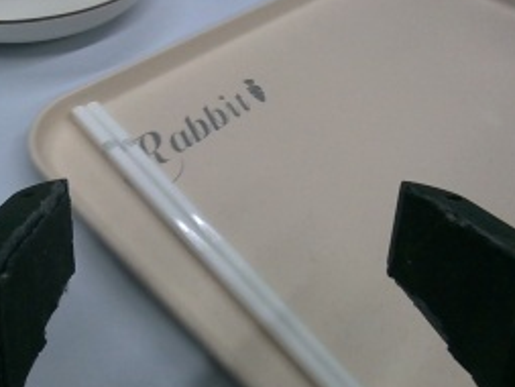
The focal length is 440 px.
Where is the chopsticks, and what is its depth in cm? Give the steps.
Location: (190, 227)
Edges: (217, 279), (242, 257)
Size in pixels = √((242 − 217)² + (279 − 257)²) = 33 px
True size ≈ 1.4 cm
Distance from the camera = focal length × true size / size in pixels = 440 × 1.4 / 33 = 18.7 cm
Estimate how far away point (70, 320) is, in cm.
16.2
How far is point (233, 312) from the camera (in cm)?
16.8
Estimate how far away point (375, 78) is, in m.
0.274
